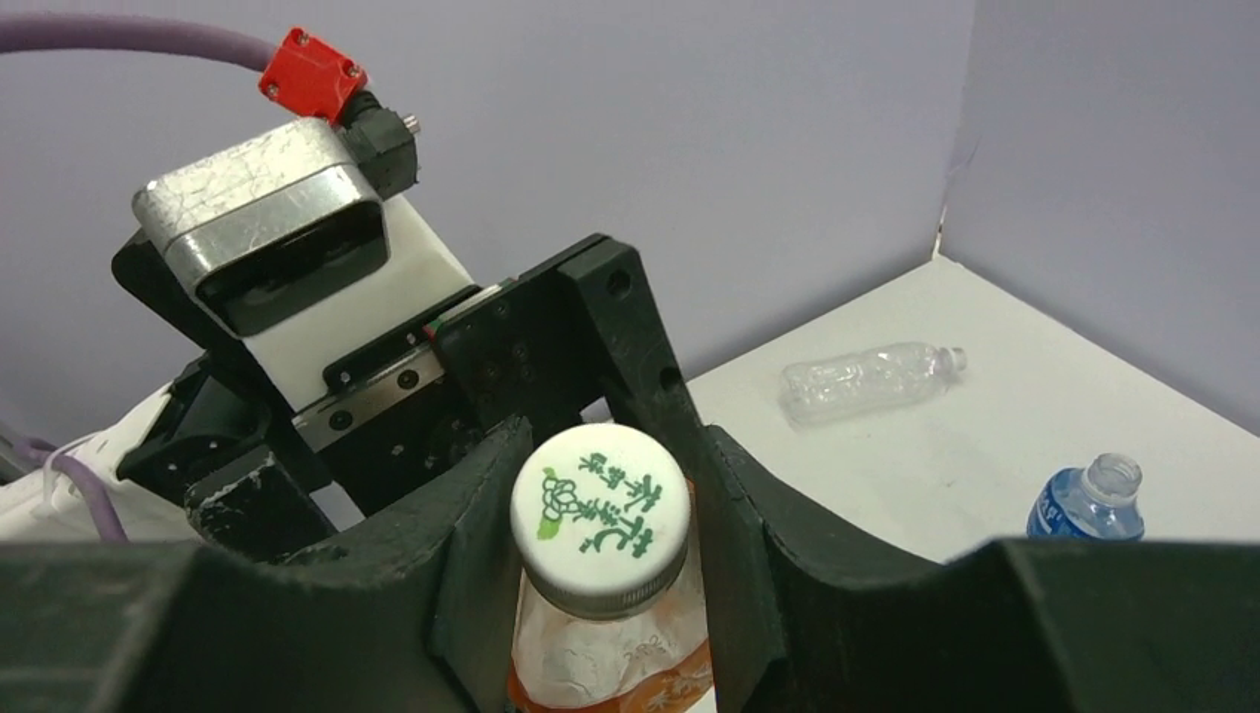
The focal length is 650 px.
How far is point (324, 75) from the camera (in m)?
0.145
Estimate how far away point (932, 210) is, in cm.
88.2
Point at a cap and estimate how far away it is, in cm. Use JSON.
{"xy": [601, 498], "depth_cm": 10.5}
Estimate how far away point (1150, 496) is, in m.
0.615
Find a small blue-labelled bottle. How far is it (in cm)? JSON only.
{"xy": [1086, 504], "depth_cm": 43.7}
